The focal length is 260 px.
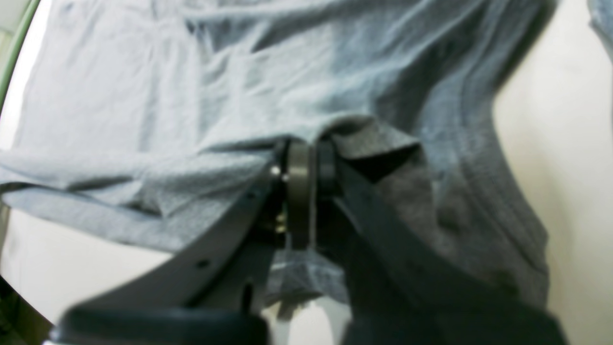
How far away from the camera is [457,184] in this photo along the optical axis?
142 mm

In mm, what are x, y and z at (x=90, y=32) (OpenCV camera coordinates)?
(-303, -196, 366)

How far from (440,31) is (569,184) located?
0.118 m

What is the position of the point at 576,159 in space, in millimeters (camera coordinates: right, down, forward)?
(145, -7, 139)

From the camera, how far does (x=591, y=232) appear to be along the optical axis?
132mm

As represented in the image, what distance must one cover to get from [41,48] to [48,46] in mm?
21

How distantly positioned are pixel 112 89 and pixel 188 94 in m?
0.133

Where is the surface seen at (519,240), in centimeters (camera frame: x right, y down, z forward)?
(10.6, 3.4, 12.9)

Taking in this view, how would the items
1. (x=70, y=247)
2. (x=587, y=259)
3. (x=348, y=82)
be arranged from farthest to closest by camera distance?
1. (x=70, y=247)
2. (x=348, y=82)
3. (x=587, y=259)

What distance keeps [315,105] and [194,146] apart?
0.126 meters

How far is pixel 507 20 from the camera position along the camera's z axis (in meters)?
0.161

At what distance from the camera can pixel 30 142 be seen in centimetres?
38.6

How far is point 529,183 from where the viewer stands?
0.143 metres

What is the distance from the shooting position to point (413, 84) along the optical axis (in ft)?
0.574

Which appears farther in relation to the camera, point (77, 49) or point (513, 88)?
point (77, 49)

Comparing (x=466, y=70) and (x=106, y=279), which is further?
(x=106, y=279)

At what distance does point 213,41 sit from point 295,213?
240 millimetres

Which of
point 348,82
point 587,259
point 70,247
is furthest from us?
point 70,247

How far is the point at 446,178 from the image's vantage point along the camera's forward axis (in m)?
0.145

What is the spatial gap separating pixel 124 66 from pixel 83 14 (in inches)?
6.29

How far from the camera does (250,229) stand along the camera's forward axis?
2.77 inches

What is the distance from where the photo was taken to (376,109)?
0.174 meters

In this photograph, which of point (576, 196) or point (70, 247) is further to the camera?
point (70, 247)
